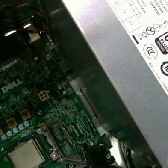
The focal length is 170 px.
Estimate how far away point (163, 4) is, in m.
0.08
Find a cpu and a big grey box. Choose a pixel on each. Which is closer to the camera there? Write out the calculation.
Cpu: at (27, 157), depth: about 19.7 cm
Big grey box: at (155, 67), depth: about 7.8 cm
Compare the depths: 7.8 < 19.7
Answer: big grey box
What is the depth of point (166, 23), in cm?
8.1
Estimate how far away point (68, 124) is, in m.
0.21
